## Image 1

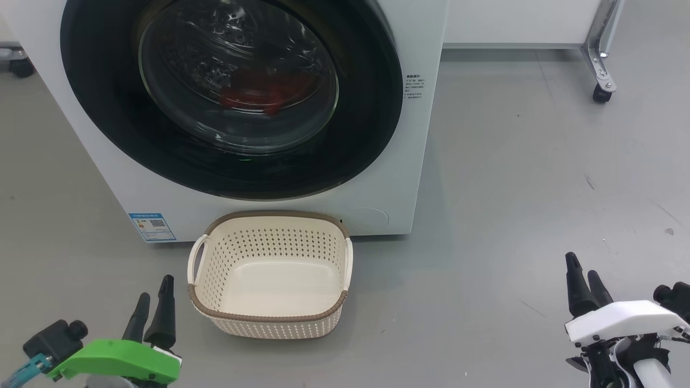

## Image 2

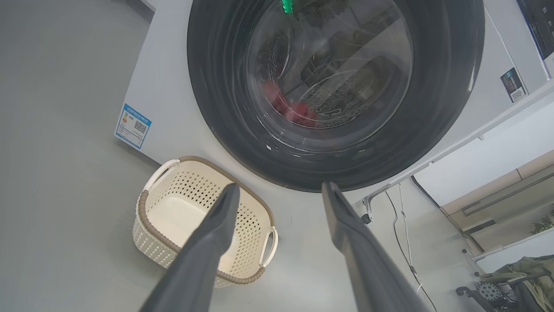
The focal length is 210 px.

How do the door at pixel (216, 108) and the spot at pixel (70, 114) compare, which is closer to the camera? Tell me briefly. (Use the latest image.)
The closer one is the door at pixel (216, 108).

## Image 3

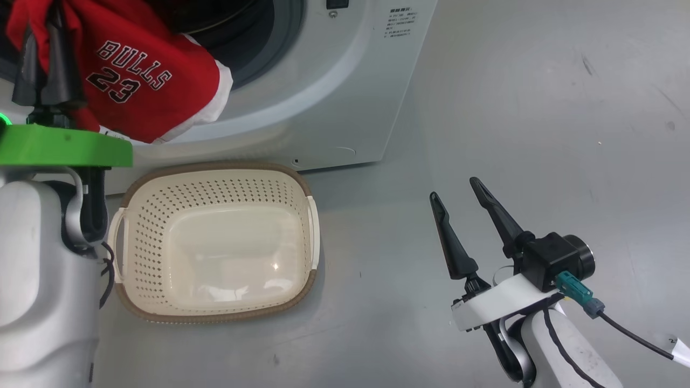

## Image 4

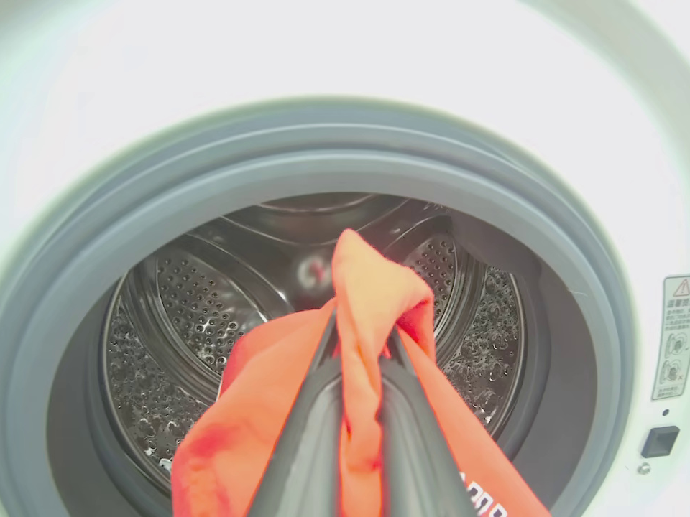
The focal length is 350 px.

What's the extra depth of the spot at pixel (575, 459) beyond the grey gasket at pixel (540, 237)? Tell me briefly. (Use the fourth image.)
The spot at pixel (575, 459) is farther by 4.3 cm.

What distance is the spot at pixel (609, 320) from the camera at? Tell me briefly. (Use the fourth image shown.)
13.6 cm.

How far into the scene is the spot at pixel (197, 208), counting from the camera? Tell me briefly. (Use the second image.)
Its depth is about 52.5 cm.

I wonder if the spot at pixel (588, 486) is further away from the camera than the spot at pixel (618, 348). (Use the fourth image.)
Yes

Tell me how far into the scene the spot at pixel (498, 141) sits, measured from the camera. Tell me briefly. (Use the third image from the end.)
Its depth is about 239.5 cm.

